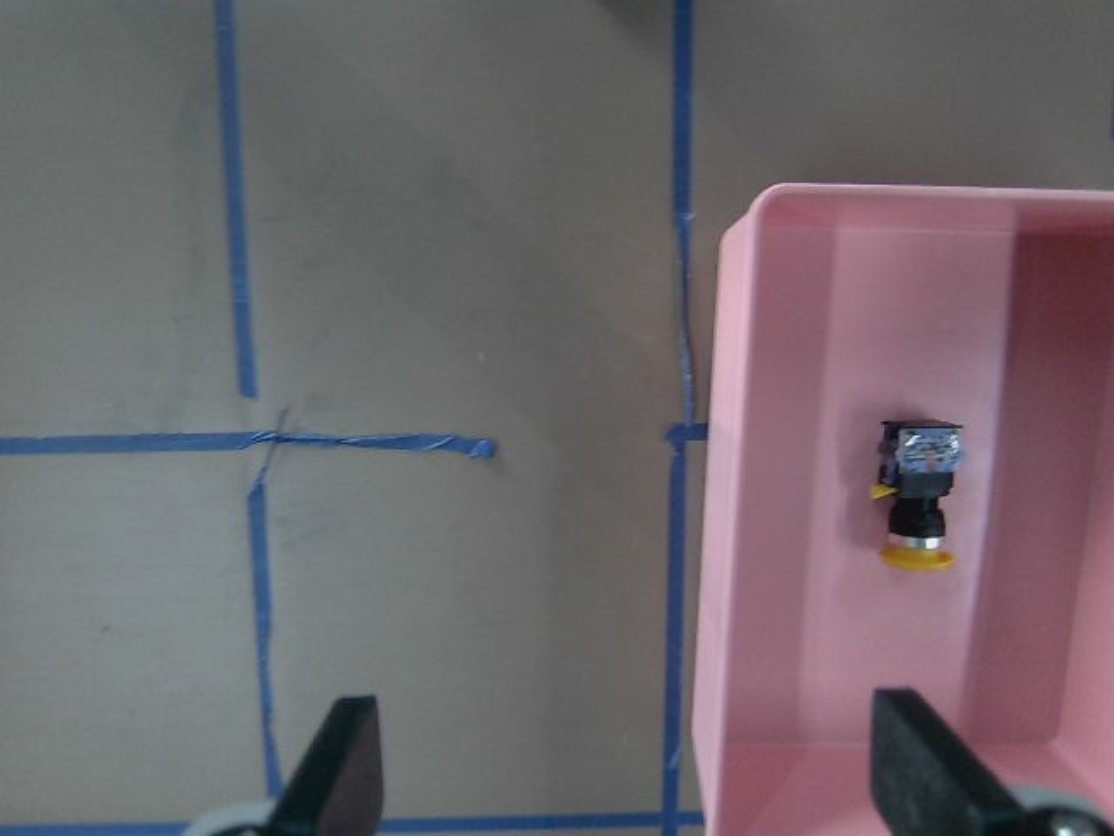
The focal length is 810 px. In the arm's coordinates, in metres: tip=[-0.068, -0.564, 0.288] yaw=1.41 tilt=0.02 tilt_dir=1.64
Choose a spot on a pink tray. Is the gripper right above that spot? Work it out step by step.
Pink tray: pixel (876, 303)
Spot straight below the gripper: (576, 472)
Offset right in the picture ≈ 0.164 m
Offset up in the picture ≈ 0.089 m
Picture right, in the arm's axes = (cos(yaw), sin(yaw)) = (cos(1.41), sin(1.41)) = (0.160, 0.987)
Picture up, in the arm's axes = (-sin(yaw), cos(yaw)) = (-0.987, 0.160)
Move = offset right * picture right + offset up * picture up = 0.164 * (0.160, 0.987) + 0.089 * (-0.987, 0.160) = (-0.062, 0.176) m
Goal = tip + move = (-0.068, -0.564) + (-0.062, 0.176) = (-0.130, -0.388) m
Length of the move = sqrt((-0.062)^2 + 0.176^2) = 0.187 m
Lined up (within 0.02 m)? 0.187 >= 0.02, so no
